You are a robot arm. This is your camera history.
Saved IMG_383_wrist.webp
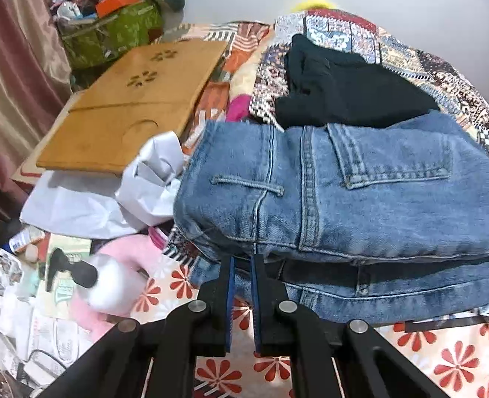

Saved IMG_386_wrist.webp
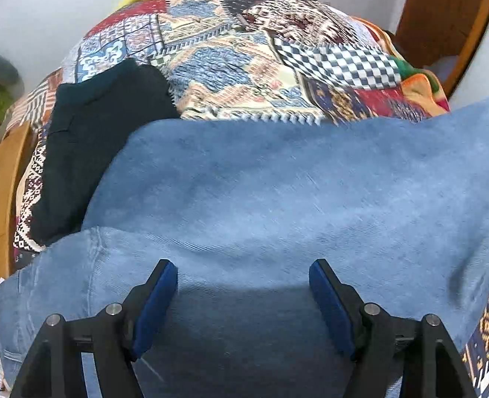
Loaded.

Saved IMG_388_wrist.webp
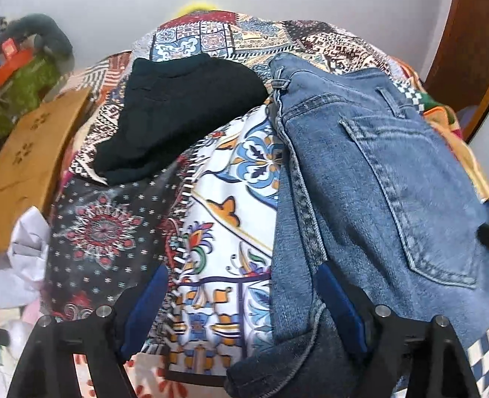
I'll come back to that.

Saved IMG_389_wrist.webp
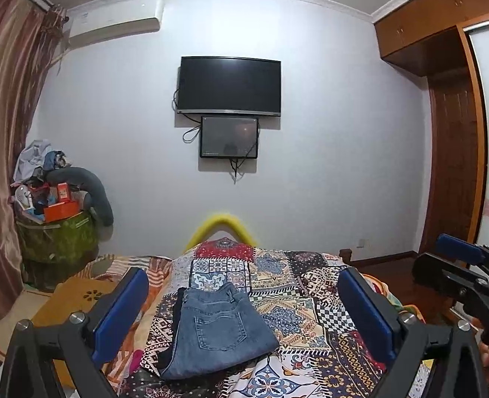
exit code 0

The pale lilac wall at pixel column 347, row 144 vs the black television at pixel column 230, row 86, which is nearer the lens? Looks like the black television.
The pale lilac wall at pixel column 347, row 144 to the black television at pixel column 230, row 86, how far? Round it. Roughly 101 cm.
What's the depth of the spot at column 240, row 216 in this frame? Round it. Roughly 166 cm from the viewpoint.
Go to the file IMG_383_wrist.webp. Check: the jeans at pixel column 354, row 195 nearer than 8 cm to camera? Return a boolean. False
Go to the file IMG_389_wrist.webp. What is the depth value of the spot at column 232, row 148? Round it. Approximately 151 cm.
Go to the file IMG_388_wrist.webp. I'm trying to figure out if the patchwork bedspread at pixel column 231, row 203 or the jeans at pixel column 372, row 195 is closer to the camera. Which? The jeans are closest.
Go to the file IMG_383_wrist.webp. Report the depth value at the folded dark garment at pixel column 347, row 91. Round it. Its depth is about 30 cm.
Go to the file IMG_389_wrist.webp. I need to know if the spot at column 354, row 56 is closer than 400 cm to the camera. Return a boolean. True
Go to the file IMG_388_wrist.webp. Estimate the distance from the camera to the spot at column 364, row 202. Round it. It's about 13 cm away.
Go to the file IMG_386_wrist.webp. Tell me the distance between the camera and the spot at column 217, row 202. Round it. Around 15 cm.
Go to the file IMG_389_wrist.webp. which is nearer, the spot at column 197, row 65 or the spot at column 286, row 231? That would be the spot at column 197, row 65.
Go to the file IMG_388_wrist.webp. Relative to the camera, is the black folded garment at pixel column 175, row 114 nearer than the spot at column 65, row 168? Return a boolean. True
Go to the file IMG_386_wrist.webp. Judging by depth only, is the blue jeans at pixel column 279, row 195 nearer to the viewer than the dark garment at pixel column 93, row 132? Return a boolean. True
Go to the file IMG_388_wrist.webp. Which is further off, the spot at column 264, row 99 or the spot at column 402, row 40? The spot at column 402, row 40, I'd say.
